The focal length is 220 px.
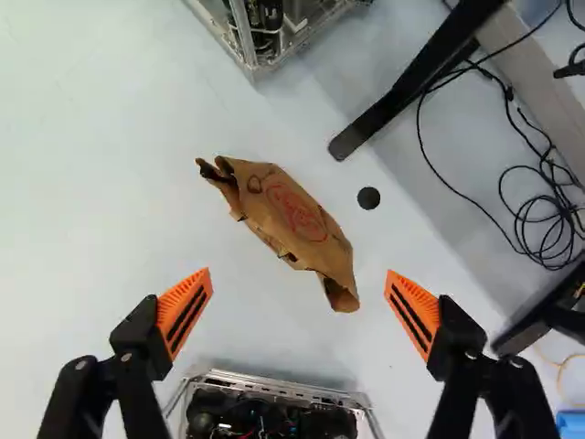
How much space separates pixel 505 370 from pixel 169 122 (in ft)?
2.699

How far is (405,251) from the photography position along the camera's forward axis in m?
0.711

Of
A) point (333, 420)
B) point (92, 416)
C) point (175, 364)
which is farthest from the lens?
point (175, 364)

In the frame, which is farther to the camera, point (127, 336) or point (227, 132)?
point (227, 132)

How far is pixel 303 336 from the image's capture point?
699 mm

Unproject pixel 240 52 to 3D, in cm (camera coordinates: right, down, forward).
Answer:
(-15.6, -46.4, 57.1)

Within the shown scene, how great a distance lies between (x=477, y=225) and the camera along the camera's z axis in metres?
0.722

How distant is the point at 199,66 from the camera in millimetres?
641

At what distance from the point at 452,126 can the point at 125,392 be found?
3.033 ft

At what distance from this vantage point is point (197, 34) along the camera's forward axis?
2.088 feet

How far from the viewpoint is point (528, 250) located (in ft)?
2.403

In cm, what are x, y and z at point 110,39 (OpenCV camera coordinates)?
(-56.4, -56.2, 62.2)

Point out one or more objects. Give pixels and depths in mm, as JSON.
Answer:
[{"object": "crumpled brown paper bag", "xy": [294, 215], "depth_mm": 474}, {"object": "pale floor", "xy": [109, 219], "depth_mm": 649}]

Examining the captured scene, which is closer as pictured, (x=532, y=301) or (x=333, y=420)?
(x=333, y=420)

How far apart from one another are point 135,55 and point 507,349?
1507 mm

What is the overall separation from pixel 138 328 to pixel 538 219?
3.625ft

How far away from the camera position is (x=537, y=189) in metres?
0.727

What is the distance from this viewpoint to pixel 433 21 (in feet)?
2.220
